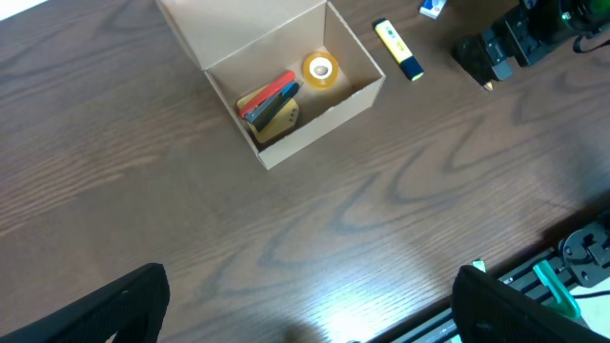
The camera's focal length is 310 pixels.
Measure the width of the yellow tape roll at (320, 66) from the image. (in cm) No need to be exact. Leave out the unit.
5
